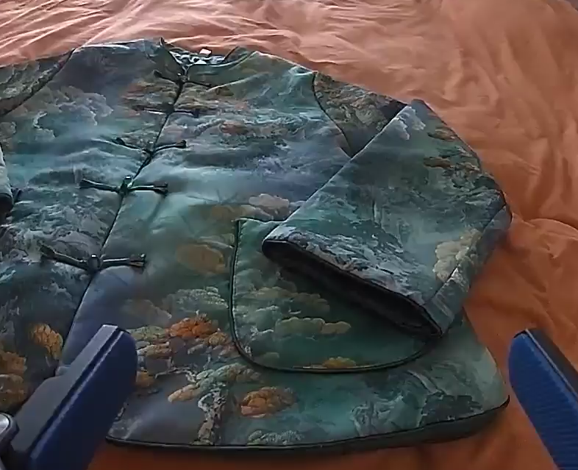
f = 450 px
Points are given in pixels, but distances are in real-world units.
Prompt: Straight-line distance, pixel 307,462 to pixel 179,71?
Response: 0.576 meters

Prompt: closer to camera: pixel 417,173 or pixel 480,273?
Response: Pixel 480,273

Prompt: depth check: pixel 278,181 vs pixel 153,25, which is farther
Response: Pixel 153,25

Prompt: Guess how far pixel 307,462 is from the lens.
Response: 0.262 meters

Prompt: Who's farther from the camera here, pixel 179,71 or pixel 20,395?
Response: Pixel 179,71

